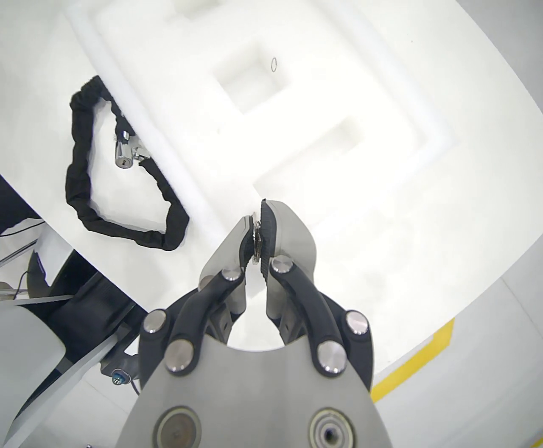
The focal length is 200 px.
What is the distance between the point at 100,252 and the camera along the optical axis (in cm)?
30.8

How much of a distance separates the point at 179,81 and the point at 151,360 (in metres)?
0.23

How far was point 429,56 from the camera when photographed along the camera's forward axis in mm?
216

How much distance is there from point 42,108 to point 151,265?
27.8 cm

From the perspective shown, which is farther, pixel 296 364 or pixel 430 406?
pixel 430 406

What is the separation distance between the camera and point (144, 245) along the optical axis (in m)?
0.27

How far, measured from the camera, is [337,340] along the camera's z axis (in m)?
0.06

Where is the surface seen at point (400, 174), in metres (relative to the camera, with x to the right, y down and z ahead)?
(0.151, -0.046, 0.213)

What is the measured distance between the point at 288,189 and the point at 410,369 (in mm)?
1339

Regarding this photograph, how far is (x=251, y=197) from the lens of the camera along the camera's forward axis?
0.651 ft

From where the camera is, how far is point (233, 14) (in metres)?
0.19

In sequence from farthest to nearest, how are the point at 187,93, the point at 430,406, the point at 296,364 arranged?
1. the point at 430,406
2. the point at 187,93
3. the point at 296,364

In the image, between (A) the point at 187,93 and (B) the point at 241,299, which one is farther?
(A) the point at 187,93

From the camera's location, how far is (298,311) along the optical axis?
0.232ft

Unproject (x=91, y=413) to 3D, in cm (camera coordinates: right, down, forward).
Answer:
(-117.2, 136.5, 126.9)

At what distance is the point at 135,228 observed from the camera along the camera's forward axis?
0.967ft

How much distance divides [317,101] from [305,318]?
20.2 cm
